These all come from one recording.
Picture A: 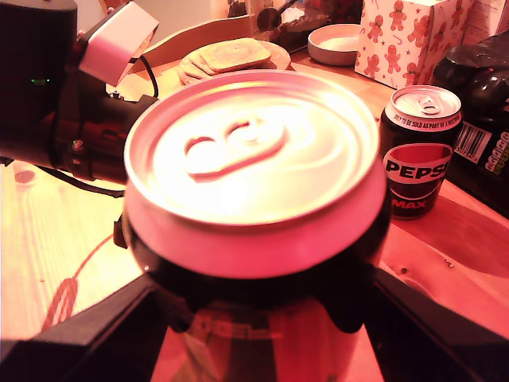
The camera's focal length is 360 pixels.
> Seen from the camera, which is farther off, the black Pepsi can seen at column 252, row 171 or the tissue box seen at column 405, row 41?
The tissue box.
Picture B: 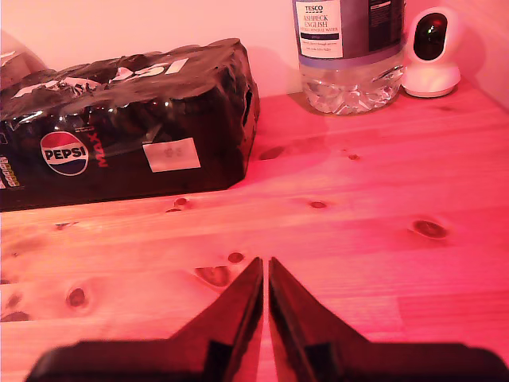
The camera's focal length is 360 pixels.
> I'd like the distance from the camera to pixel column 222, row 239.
36.3 cm.
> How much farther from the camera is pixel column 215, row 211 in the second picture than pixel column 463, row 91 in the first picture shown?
6.6 cm.
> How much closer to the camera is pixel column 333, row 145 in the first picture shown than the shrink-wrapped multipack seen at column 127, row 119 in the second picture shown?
31.7 cm.
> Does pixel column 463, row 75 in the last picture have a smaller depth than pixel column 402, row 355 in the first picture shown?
Nope.
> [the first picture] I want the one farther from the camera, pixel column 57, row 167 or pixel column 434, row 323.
Pixel column 57, row 167.
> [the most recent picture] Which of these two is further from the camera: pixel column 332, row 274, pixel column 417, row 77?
Pixel column 417, row 77.
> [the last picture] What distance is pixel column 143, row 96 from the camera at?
40.5 cm.
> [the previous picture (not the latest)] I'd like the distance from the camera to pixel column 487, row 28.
47.6 cm.
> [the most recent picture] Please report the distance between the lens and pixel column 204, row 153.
40.9 cm.
